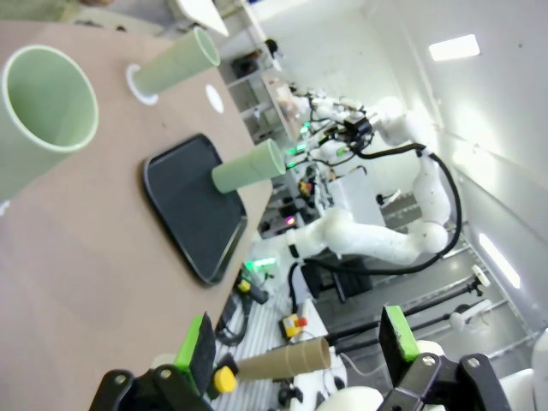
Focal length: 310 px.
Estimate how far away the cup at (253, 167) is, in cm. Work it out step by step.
Real size ≈ 17.3 cm
Edges: (216, 186), (281, 154)
Size in the image = √((281 − 216)² + (186 − 154)²) = 72 px
Distance = focal length × real size / size in the image = 310 × 17.3 / 72 = 74.5 cm
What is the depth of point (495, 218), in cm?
257.4
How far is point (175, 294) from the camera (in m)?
0.465
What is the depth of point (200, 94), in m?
0.848
